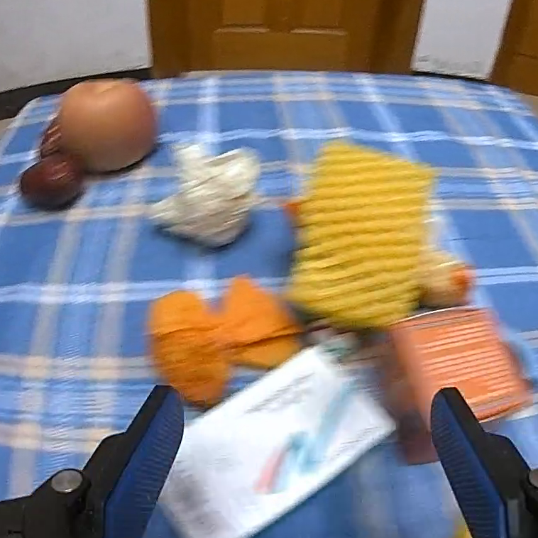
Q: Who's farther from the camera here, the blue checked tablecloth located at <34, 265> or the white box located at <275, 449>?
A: The farther one is the blue checked tablecloth.
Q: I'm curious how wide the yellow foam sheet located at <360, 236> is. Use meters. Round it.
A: Approximately 0.05 m.
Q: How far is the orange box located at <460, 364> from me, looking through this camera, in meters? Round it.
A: It's roughly 0.15 m from the lens.
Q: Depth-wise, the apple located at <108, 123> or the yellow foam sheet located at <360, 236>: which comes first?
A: The closer one is the yellow foam sheet.
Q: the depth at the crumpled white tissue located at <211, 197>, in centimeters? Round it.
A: About 21 cm from the camera.
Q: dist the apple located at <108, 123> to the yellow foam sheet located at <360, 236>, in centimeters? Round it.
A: About 19 cm.
